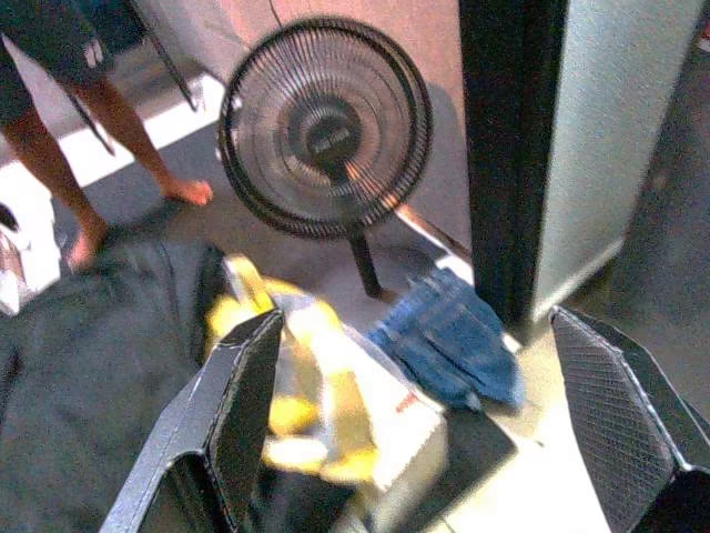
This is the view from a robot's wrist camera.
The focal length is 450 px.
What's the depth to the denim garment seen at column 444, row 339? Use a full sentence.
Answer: The depth of the denim garment seen at column 444, row 339 is 88.9 centimeters.
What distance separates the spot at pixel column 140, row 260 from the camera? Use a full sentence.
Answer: The spot at pixel column 140, row 260 appears at a camera distance of 35.0 centimeters.
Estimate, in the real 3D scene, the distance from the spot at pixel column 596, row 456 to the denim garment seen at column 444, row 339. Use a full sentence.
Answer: The denim garment seen at column 444, row 339 lies at a distance from the spot at pixel column 596, row 456 of about 81.8 centimeters.
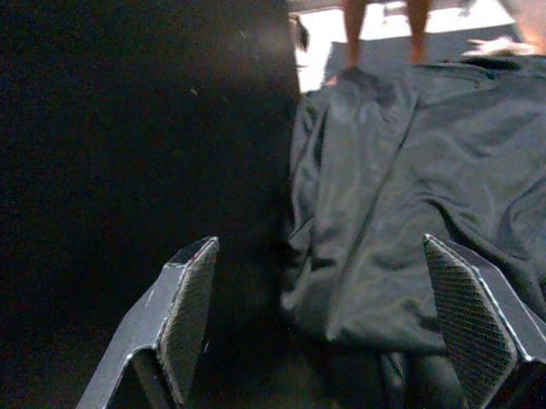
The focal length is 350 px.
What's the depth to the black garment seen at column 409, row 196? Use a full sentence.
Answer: The depth of the black garment seen at column 409, row 196 is 29.2 centimeters.
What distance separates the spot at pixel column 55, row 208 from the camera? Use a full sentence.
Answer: The spot at pixel column 55, row 208 appears at a camera distance of 10.8 centimeters.
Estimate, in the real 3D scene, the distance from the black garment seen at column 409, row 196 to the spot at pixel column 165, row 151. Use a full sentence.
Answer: The spot at pixel column 165, row 151 lies at a distance from the black garment seen at column 409, row 196 of about 21.1 centimeters.
